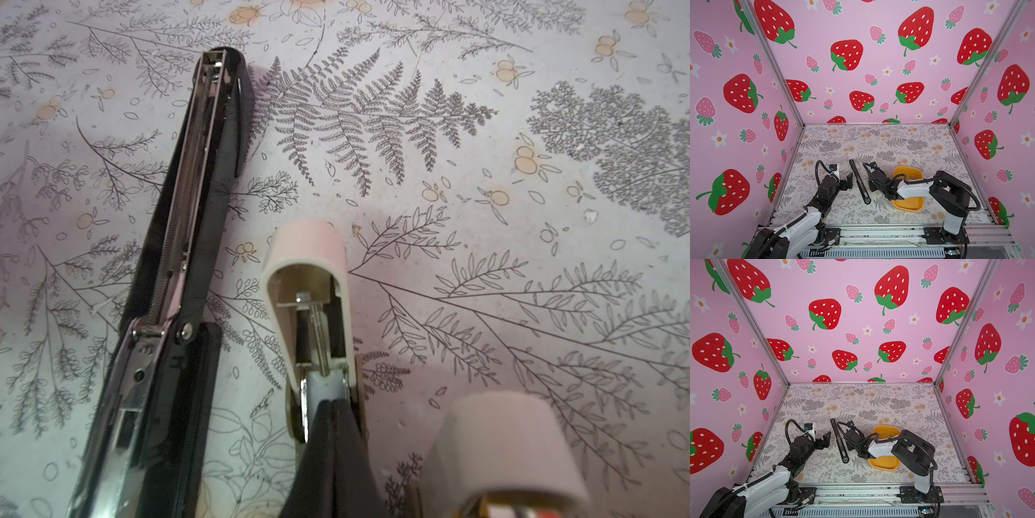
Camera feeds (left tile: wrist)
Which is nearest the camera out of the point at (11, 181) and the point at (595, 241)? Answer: the point at (595, 241)
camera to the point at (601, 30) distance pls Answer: 7.2 inches
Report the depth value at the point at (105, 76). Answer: 7.5 inches
